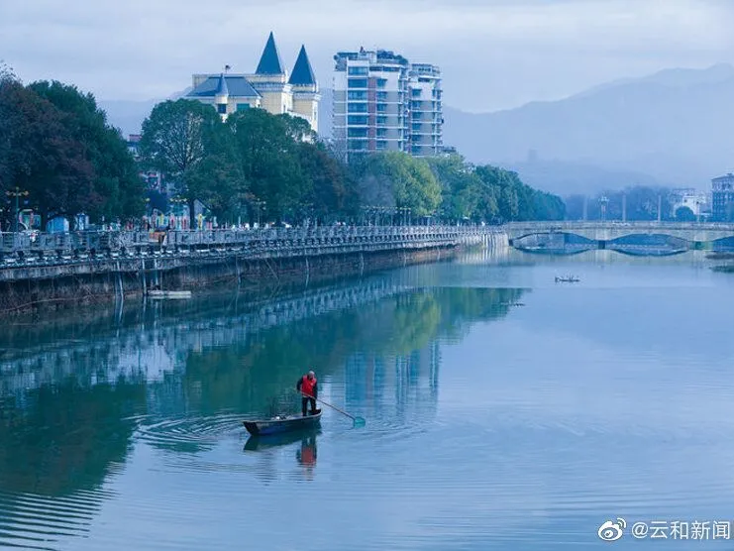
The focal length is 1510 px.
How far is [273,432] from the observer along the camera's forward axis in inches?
1433

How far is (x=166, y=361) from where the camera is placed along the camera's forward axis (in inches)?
2133

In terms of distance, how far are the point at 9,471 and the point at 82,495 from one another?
3.11 metres

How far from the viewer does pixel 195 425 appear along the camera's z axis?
39.3 m

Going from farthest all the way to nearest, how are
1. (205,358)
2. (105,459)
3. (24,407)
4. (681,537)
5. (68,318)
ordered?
(68,318), (205,358), (24,407), (105,459), (681,537)

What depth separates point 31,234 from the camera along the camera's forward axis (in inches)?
2966

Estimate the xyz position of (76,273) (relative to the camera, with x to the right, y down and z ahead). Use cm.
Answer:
(-1403, -12, 7285)

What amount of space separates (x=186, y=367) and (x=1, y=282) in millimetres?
15916

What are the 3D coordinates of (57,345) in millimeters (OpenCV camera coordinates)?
(-11776, 2661, 57418)

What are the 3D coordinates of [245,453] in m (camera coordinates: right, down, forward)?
(-2.84, 4.15, 35.15)

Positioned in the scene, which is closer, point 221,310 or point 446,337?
point 446,337

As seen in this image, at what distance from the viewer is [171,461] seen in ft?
112

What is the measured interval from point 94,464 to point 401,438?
7.81m

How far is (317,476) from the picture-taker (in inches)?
1303

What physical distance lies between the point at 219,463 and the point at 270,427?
104 inches

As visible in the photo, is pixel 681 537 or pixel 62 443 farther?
pixel 62 443

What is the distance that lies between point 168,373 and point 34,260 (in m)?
20.1

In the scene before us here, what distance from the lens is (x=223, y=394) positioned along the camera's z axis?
45.6 m

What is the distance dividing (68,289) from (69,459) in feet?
127

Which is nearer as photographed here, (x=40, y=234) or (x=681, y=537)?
(x=681, y=537)

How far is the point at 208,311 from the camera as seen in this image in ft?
250

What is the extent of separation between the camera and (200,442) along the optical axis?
36712mm

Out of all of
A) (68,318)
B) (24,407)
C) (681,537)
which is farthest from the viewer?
(68,318)
